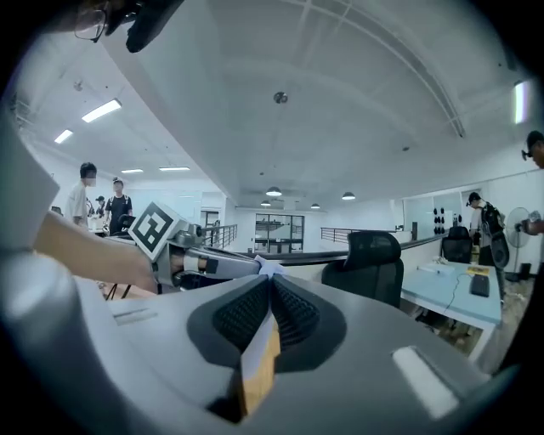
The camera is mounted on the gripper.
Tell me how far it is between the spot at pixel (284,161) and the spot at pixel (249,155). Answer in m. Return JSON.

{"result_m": 1.23}

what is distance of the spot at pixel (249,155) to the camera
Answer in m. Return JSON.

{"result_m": 4.02}

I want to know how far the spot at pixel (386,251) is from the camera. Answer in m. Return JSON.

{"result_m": 0.48}

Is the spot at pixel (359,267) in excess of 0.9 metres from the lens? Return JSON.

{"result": false}

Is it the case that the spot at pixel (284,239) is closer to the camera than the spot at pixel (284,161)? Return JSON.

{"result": false}

